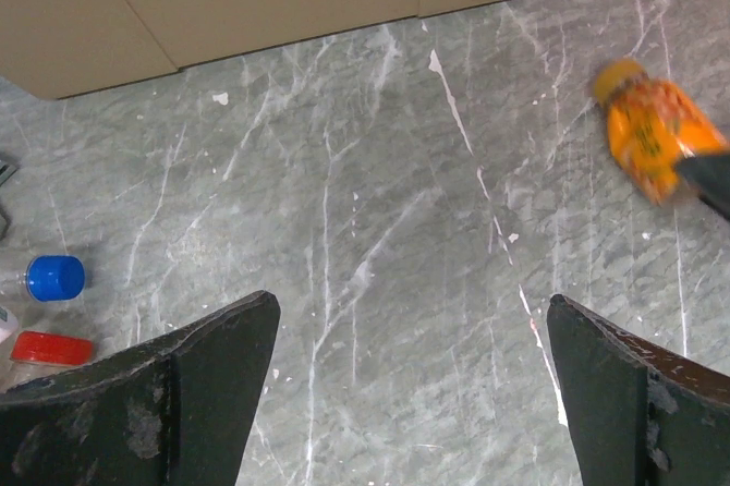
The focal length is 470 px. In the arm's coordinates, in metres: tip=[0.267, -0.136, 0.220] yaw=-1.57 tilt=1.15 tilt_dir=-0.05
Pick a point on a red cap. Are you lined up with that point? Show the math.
Red cap: at (45, 348)
Spot straight below the gripper: (389, 343)
Gap right in the picture ≈ -0.218 m
Gap up in the picture ≈ -0.010 m
Picture right, in the arm's axes = (cos(yaw), sin(yaw)) = (cos(-1.57), sin(-1.57)) = (0.001, -1.000)
Picture up, in the arm's axes = (-sin(yaw), cos(yaw)) = (1.000, 0.001)
Move = gap right × picture right + gap up × picture up = -0.218 × (0.001, -1.000) + (-0.010) × (1.000, 0.001) = (-0.010, 0.218) m
New position = tip + move = (0.267, -0.136) + (-0.010, 0.218) = (0.257, 0.082) m
Distance to move = √((-0.010)² + 0.218²) = 0.218 m
Lined up (within 0.02 m)? 0.218 ≥ 0.02, so no
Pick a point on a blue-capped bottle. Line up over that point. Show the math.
Blue-capped bottle: at (15, 276)
Spot straight below the gripper: (389, 343)
Gap right in the picture ≈ -0.265 m
Gap up in the picture ≈ 0.039 m
Picture right, in the arm's axes = (cos(yaw), sin(yaw)) = (cos(-1.57), sin(-1.57)) = (0.001, -1.000)
Picture up, in the arm's axes = (-sin(yaw), cos(yaw)) = (1.000, 0.001)
Move = gap right × picture right + gap up × picture up = -0.265 × (0.001, -1.000) + 0.039 × (1.000, 0.001) = (0.039, 0.265) m
New position = tip + move = (0.267, -0.136) + (0.039, 0.265) = (0.306, 0.129) m
Distance to move = √(0.039² + 0.265²) = 0.268 m
Lined up before the move (within 0.02 m)? 0.268 ≥ 0.02, so no
